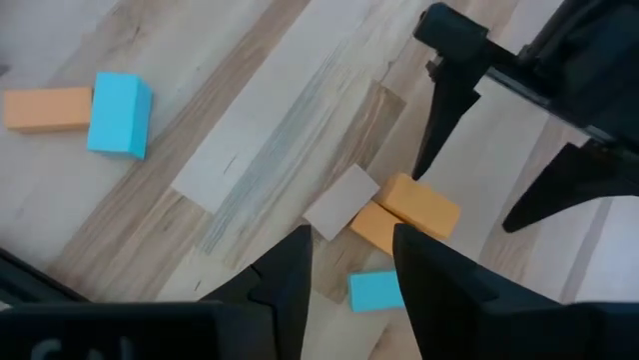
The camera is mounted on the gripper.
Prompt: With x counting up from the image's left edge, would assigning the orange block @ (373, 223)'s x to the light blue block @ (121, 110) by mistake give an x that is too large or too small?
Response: too large

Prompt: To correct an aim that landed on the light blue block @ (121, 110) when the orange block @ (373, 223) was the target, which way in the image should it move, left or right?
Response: right

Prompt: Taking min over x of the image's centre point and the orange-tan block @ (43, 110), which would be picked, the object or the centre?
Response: the object

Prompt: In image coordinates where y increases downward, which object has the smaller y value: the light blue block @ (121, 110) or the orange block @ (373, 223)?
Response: the light blue block

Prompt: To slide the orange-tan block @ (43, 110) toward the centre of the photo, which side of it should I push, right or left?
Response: left

